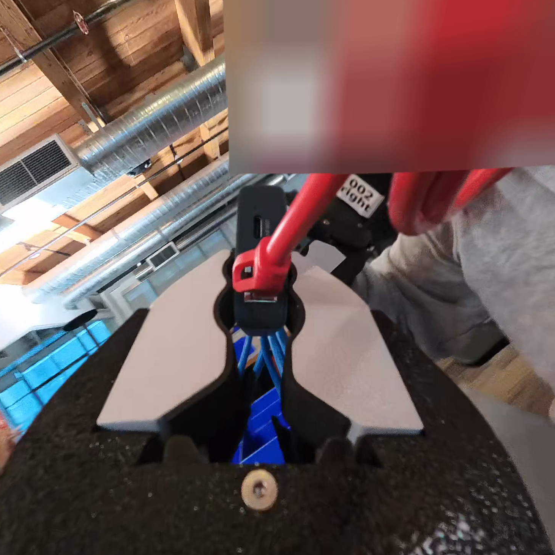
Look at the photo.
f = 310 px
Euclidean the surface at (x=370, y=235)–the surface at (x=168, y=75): 12.8 feet.
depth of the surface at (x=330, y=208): 0.9 feet.
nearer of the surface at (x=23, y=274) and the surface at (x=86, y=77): The surface at (x=86, y=77).
